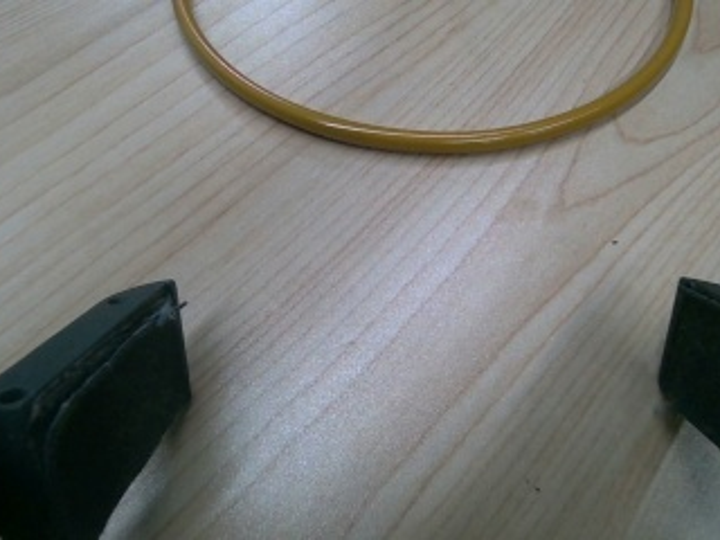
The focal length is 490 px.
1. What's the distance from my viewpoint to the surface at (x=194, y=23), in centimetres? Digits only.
14.1
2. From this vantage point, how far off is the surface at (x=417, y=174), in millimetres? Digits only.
120
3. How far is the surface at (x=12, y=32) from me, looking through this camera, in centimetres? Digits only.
14.7
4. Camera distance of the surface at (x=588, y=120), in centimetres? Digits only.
12.2
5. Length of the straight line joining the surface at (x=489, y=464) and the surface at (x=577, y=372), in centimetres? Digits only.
2.6
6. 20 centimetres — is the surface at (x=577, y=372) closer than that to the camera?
yes
